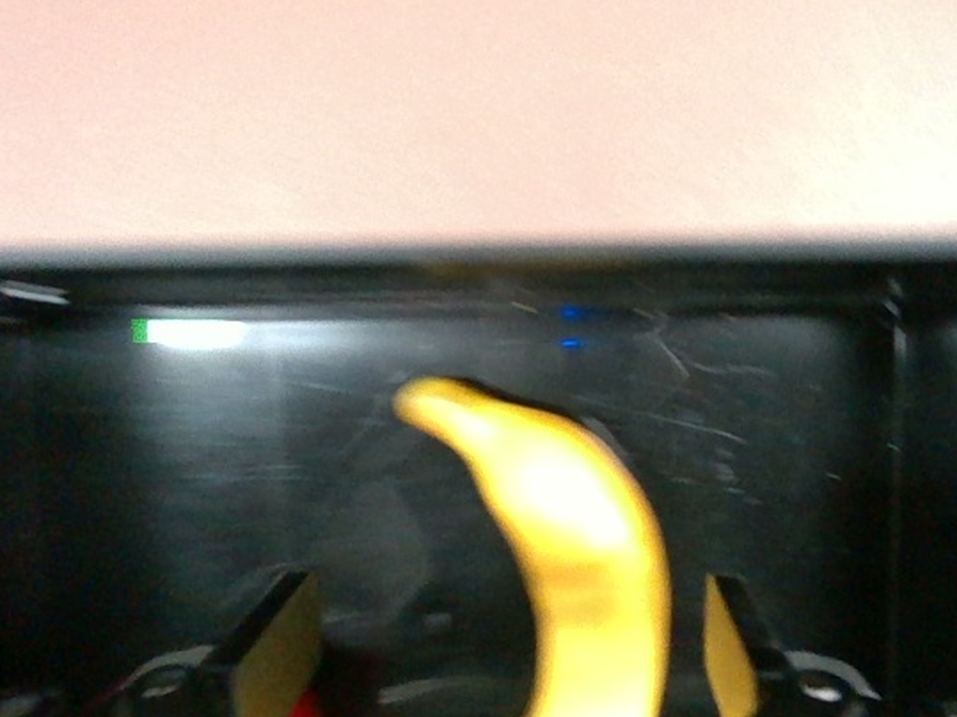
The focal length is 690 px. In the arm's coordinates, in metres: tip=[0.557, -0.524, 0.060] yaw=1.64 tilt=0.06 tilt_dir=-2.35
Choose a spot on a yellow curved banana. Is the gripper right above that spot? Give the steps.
Yellow curved banana: pixel (572, 513)
Spot straight below the gripper: (525, 563)
Error right in the image ≈ 0.014 m
Error up in the image ≈ 0.014 m
Image right, in the arm's axes = (cos(yaw), sin(yaw)) = (cos(1.64), sin(1.64)) = (-0.069, 0.998)
Image up, in the arm's axes = (-sin(yaw), cos(yaw)) = (-0.998, -0.069)
Move = error right * image right + error up * image up = 0.014 * (-0.069, 0.998) + 0.014 * (-0.998, -0.069) = (-0.015, 0.013) m
Goal = tip + move = (0.557, -0.524) + (-0.015, 0.013) = (0.542, -0.511) m
Distance to move = sqrt((-0.015)^2 + 0.013^2) = 0.01985 m
Lined up (within 0.02 m)? 0.01985 < 0.02, so yes
